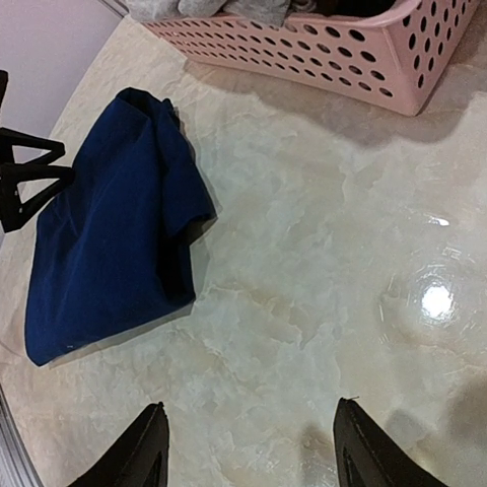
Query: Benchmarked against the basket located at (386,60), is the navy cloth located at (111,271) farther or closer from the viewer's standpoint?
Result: farther
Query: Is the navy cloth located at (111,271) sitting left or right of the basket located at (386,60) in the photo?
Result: left
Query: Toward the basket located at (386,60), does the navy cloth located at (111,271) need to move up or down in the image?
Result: up
